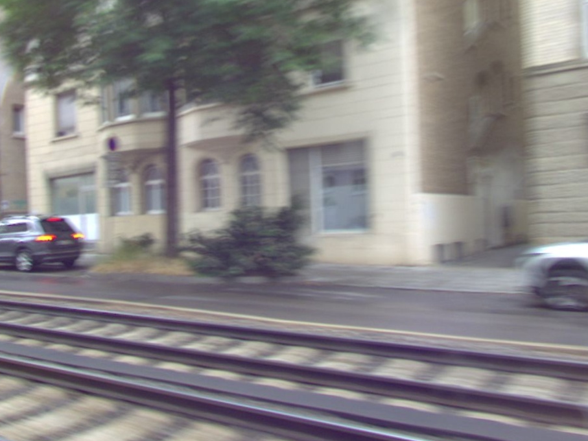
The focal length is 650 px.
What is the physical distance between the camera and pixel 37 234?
18.4m

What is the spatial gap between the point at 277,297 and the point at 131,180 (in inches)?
462

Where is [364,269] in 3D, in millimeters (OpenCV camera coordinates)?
(1790, 1244, 17117)

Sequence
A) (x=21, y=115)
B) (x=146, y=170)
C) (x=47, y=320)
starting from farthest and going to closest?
1. (x=21, y=115)
2. (x=146, y=170)
3. (x=47, y=320)

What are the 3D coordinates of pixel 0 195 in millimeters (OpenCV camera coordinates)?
(-13163, -1088, 27868)

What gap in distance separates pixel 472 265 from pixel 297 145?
19.3 feet

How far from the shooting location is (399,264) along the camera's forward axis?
682 inches

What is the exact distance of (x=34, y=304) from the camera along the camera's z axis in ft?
36.9

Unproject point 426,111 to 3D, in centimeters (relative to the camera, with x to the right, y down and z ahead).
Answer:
(356, -288, 1812)

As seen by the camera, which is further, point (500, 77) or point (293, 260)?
point (500, 77)

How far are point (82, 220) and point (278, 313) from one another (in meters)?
16.2

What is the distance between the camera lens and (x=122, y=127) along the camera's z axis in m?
22.2

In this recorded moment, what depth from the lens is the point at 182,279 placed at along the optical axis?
49.1ft

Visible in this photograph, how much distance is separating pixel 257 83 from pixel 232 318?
5.03 metres

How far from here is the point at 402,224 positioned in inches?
681

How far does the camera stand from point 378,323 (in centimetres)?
955

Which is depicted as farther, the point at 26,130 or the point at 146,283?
the point at 26,130

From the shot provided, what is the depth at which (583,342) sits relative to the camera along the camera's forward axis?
10542 mm

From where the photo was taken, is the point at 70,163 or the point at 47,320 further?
the point at 70,163

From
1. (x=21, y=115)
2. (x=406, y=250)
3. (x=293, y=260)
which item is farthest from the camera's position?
(x=21, y=115)

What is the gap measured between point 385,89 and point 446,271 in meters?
4.92

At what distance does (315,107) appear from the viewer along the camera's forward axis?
732 inches

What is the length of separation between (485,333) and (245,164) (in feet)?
41.6
